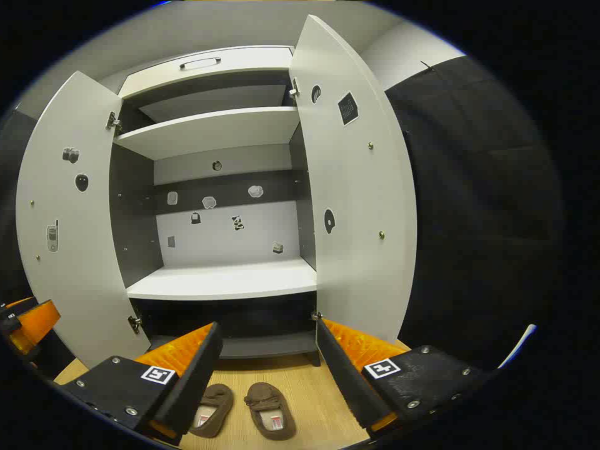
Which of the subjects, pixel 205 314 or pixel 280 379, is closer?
pixel 280 379

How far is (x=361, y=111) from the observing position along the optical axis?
18.7cm

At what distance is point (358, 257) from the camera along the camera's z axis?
0.837ft

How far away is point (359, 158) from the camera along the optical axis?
0.221m

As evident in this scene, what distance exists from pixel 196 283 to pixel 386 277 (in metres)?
0.453

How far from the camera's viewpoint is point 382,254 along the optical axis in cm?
20.5

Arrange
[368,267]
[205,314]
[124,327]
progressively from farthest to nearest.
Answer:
1. [205,314]
2. [124,327]
3. [368,267]

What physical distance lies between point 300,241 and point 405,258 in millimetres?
547

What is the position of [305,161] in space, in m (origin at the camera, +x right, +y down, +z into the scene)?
(0.020, -0.188, 0.501)

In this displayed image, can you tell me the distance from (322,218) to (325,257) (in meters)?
0.084

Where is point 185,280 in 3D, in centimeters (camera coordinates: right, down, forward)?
(-31.0, 17.5, 46.4)

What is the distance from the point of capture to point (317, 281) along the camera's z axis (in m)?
0.433

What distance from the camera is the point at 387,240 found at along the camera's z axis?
19.3cm

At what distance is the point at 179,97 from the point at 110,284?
654 mm

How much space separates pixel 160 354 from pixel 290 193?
2.195ft

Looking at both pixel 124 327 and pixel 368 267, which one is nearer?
pixel 368 267

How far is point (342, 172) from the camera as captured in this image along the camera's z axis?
27.0 centimetres

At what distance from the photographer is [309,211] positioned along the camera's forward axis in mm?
542

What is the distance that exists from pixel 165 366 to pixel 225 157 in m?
0.710

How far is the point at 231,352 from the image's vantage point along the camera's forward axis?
0.430 m

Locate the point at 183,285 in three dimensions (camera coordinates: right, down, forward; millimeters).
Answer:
(-291, 178, 423)

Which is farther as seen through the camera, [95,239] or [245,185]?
[245,185]

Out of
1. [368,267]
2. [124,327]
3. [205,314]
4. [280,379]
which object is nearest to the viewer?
[368,267]
